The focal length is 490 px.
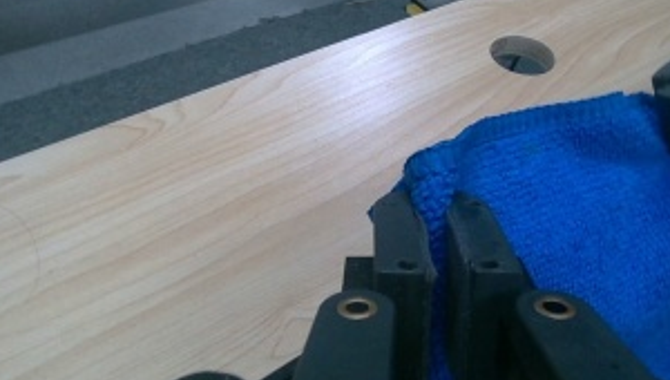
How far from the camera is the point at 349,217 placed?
0.264m

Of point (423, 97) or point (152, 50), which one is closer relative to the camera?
point (423, 97)

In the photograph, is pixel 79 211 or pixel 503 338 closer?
pixel 503 338

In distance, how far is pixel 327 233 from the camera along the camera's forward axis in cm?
25.7

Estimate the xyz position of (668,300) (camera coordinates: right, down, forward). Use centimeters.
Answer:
(8.2, 2.7, 11.1)

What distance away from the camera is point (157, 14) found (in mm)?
1446

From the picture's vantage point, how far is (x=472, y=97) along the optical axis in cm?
32.7

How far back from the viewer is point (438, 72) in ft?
1.132

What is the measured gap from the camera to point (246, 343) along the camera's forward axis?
0.220 m

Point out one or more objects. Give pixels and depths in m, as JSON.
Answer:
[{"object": "blue towel", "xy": [597, 226], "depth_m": 0.109}]

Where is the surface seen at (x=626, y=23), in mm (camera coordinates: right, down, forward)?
(244, -140, 387)

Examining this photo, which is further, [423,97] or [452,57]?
[452,57]

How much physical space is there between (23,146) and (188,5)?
2.062 ft

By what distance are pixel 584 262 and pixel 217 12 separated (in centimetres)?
150.9

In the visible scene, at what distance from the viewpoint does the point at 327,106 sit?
1.057 ft

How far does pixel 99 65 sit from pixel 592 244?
4.589ft

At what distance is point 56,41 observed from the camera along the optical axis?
4.485ft

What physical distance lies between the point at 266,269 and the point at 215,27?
1.297 metres
